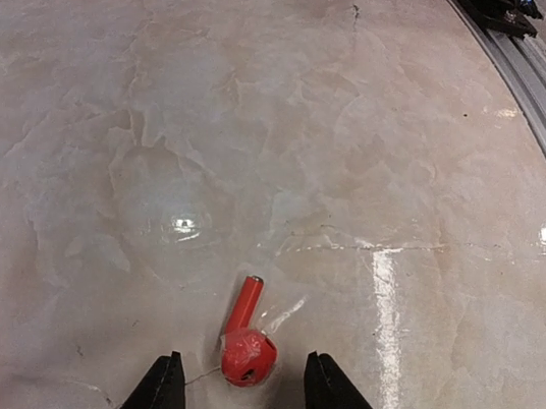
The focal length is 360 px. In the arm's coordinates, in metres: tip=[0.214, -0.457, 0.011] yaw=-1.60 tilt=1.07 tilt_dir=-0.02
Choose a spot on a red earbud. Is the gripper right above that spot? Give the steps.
Red earbud: at (247, 340)
Spot straight below the gripper: (243, 370)
Offset right in the picture ~ 0.001 m
Offset up in the picture ~ 0.009 m
Picture right, in the arm's axes = (cos(yaw), sin(yaw)) = (cos(-1.60), sin(-1.60)) = (-0.029, -1.000)
Picture up, in the arm's axes = (-sin(yaw), cos(yaw)) = (1.000, -0.029)
Move = offset right * picture right + offset up * picture up = 0.001 * (-0.029, -1.000) + 0.009 * (1.000, -0.029) = (0.009, -0.001) m
Target = tip + move = (0.214, -0.457) + (0.009, -0.001) = (0.223, -0.458) m
Distance to move = sqrt(0.009**2 + (-0.001)**2) = 0.009 m
Lined up (within 0.02 m)? 0.009 < 0.02, so yes
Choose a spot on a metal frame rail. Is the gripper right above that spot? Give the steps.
Metal frame rail: at (534, 60)
Spot straight below the gripper: (243, 370)
Offset right in the picture ~ 0.232 m
Offset up in the picture ~ 0.187 m
Picture right, in the arm's axes = (cos(yaw), sin(yaw)) = (cos(-1.60), sin(-1.60)) = (-0.029, -1.000)
Picture up, in the arm's axes = (-sin(yaw), cos(yaw)) = (1.000, -0.029)
Move = offset right * picture right + offset up * picture up = 0.232 * (-0.029, -1.000) + 0.187 * (1.000, -0.029) = (0.180, -0.237) m
Target = tip + move = (0.214, -0.457) + (0.180, -0.237) = (0.394, -0.694) m
Distance to move = sqrt(0.180**2 + (-0.237)**2) = 0.298 m
Lined up (within 0.02 m)? 0.298 >= 0.02, so no
